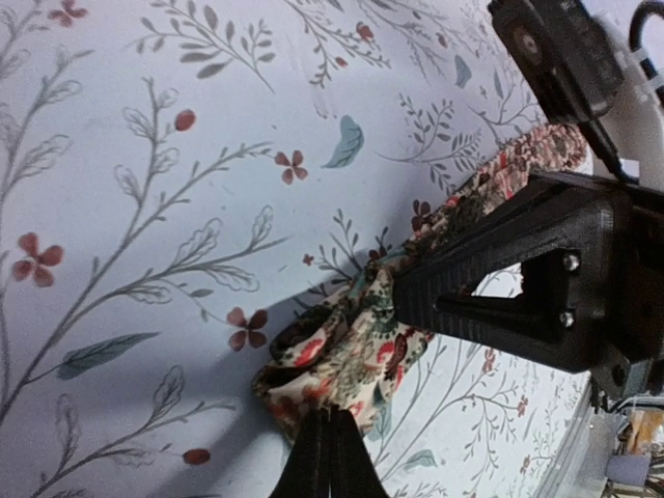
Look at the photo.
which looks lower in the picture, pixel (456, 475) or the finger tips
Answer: Pixel (456, 475).
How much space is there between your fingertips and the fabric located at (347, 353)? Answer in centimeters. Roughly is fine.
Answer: 2 cm.
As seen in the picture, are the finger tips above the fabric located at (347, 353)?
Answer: No.
